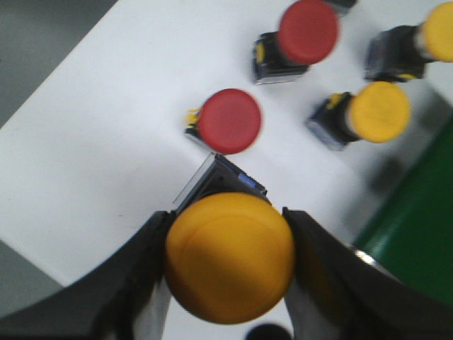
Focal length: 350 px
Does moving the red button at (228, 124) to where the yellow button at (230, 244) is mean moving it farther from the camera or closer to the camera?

closer

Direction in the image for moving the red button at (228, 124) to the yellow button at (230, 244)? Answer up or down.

down

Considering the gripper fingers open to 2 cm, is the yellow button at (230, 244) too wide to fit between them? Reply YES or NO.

YES

